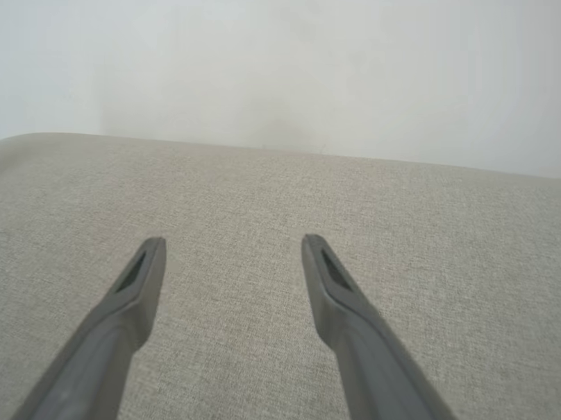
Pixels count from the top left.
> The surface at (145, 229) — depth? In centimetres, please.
Looks like 27.0 centimetres.
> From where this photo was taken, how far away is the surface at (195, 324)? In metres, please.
The surface at (195, 324) sits about 0.195 metres away.
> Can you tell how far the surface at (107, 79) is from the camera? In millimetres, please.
It's roughly 644 millimetres from the lens.
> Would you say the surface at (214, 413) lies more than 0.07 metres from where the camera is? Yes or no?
Yes
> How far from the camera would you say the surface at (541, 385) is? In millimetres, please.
It's 166 millimetres away.
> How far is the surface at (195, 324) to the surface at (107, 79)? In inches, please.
Just about 24.4 inches.
